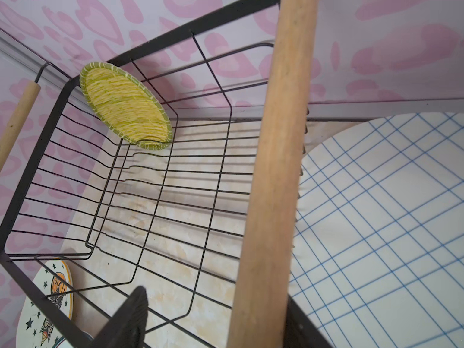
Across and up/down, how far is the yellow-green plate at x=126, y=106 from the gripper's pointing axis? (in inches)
5.5 to the left, then 1.4 up

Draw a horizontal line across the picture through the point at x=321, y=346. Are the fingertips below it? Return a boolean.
False

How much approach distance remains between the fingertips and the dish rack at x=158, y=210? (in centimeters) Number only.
25.2

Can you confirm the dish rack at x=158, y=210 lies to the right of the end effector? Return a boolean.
False

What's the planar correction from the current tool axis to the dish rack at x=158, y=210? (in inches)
3.3 to the left, then 4.9 down

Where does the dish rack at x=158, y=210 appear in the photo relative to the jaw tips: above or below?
Above

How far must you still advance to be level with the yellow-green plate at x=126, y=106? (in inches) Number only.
12.9

